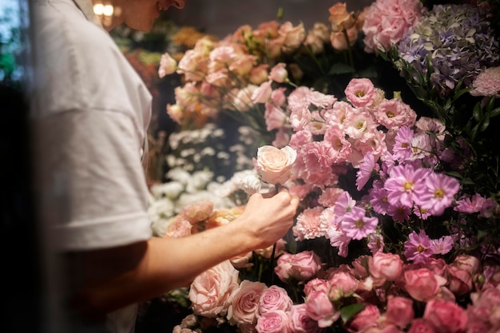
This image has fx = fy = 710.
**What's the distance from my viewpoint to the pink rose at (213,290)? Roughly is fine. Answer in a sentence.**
The camera is 113 centimetres from the pink rose at (213,290).

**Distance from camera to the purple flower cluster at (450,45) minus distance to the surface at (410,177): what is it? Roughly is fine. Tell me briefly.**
16 centimetres more distance.

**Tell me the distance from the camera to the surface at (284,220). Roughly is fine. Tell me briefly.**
Depth: 110 centimetres.

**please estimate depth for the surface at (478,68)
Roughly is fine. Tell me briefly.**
Approximately 116 centimetres.

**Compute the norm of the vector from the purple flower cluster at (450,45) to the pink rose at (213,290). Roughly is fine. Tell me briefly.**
Around 56 centimetres, point to point.

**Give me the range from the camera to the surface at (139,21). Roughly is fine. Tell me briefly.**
Depth: 116 centimetres.

